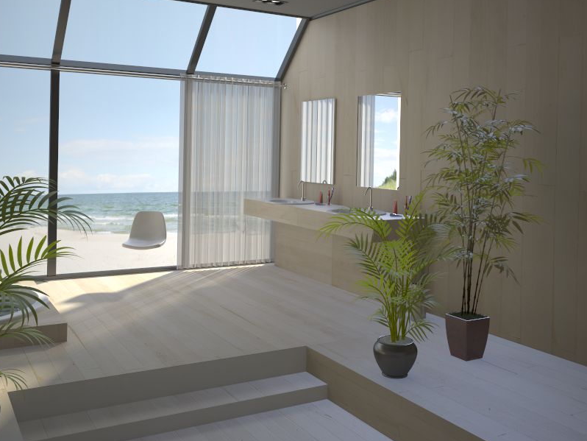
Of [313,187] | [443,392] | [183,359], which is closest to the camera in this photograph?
[443,392]

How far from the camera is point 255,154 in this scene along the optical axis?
7.33 m

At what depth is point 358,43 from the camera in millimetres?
6113

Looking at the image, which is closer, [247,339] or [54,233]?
[247,339]

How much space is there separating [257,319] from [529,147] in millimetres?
2393

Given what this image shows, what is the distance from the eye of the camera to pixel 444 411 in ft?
11.1

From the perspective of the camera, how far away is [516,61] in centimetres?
446

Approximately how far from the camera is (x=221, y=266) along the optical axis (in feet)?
24.2

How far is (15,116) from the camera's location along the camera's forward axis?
15.6 metres

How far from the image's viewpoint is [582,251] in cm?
410

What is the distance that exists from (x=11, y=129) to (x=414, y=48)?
12832 mm

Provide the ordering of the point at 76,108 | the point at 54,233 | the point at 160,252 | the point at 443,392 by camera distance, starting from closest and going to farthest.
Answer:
the point at 443,392 < the point at 54,233 < the point at 76,108 < the point at 160,252

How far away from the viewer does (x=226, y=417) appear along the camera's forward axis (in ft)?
12.9

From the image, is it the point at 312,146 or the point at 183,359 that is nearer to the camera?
the point at 183,359

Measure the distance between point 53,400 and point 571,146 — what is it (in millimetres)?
3445

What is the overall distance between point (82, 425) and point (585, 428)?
8.38 ft

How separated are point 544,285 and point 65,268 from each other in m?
14.2

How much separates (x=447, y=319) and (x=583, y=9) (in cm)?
216

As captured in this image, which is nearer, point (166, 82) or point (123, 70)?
point (123, 70)

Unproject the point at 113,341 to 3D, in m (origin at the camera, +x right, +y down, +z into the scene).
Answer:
(-1.21, 0.81, 4.50)

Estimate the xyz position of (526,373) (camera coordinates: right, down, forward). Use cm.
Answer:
(140, 91, 398)

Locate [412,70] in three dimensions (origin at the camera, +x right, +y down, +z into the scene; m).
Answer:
(1.01, -1.28, 5.44)

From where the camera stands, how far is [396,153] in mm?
5696
